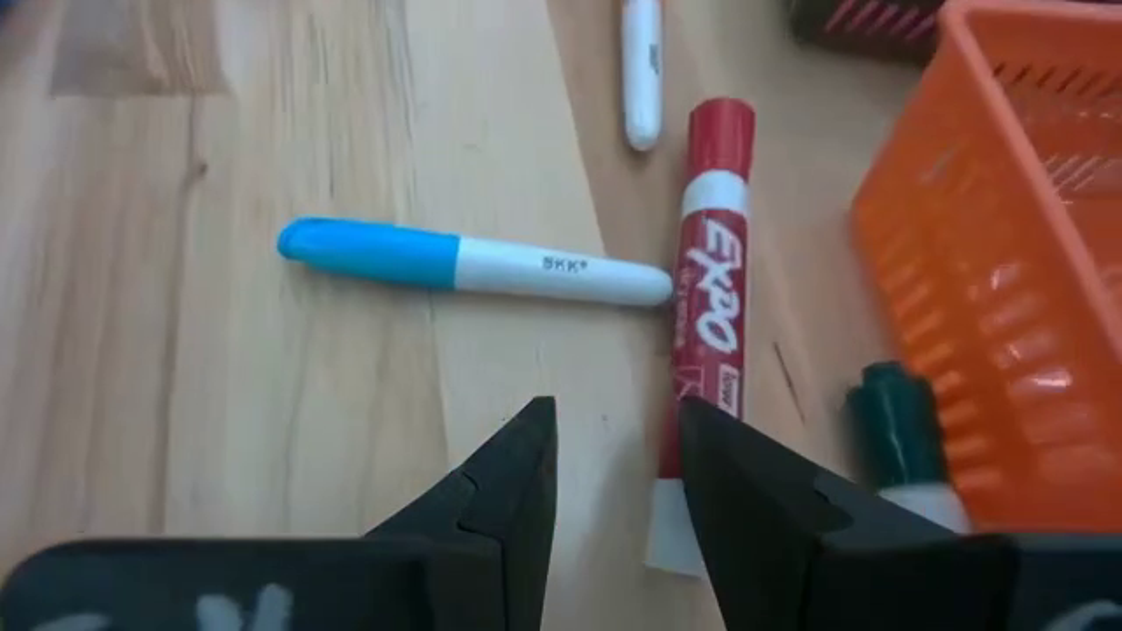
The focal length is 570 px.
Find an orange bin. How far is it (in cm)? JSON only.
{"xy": [987, 204], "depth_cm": 10.8}
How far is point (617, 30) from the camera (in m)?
0.178
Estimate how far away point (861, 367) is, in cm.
14.3
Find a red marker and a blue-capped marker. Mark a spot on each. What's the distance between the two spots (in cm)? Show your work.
Red marker: at (710, 279), depth ≈ 12.7 cm
Blue-capped marker: at (388, 253), depth ≈ 12.3 cm
Difference in the image plane ≈ 7.1 cm
Depth difference = 12.7 - 12.3 = 0.4 cm
Straight-line distance = √(difference in the image plane² + depth difference²) = √(7.1² + 0.4²) = 7.1 cm
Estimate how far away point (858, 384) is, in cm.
14.1
